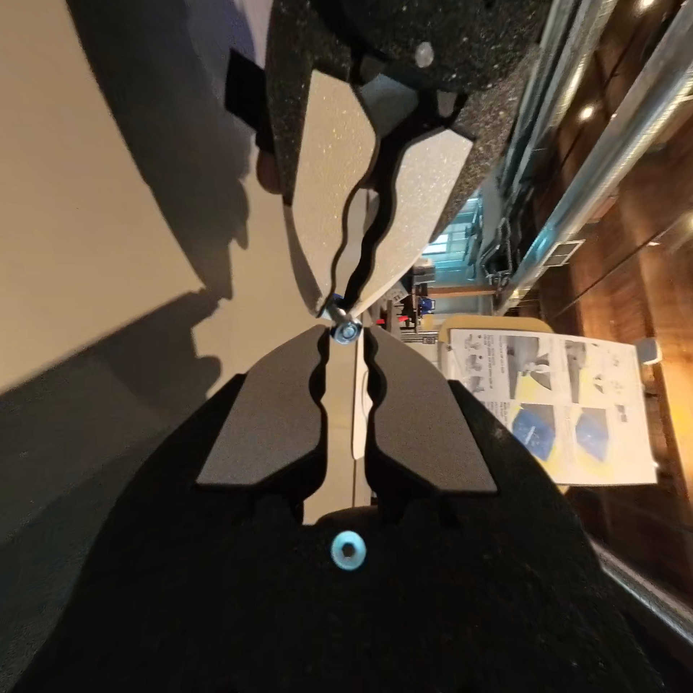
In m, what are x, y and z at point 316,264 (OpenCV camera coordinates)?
(-0.013, -0.035, 0.125)

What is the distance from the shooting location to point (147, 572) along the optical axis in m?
0.049

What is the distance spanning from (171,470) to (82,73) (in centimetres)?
13.6

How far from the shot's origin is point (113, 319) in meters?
0.110

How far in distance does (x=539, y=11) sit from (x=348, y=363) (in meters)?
0.386

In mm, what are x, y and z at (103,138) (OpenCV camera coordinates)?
(-89, -76, 106)

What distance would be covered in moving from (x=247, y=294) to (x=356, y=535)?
172 millimetres

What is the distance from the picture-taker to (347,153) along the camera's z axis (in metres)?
0.105

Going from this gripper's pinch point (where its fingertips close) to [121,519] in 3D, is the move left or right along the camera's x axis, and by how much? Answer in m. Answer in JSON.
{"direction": "left", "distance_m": 0.043}

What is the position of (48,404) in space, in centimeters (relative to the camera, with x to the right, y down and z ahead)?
(-9.3, 1.8, 9.1)

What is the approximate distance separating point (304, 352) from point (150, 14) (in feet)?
0.531

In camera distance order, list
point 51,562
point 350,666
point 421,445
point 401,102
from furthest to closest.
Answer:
point 401,102
point 51,562
point 421,445
point 350,666

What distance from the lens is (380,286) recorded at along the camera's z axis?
0.139 metres

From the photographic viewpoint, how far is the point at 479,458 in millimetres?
68

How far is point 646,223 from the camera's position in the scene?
308.4cm

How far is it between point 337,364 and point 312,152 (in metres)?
0.305

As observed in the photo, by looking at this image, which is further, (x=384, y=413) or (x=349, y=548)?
(x=384, y=413)

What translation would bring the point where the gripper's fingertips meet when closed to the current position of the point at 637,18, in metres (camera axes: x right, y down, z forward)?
(3.232, -3.630, 3.081)

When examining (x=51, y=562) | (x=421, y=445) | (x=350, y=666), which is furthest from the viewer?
(x=51, y=562)

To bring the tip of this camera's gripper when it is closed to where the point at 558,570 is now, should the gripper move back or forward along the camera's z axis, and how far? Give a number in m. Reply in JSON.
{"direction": "back", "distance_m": 0.093}

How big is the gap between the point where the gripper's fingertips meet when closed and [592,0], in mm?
5953

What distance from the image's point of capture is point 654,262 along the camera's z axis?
9.774 feet

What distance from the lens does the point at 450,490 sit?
62 millimetres

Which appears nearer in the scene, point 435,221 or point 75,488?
point 75,488

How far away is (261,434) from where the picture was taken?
0.239ft

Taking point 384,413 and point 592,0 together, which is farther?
point 592,0

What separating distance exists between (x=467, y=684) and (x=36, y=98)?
0.552 ft
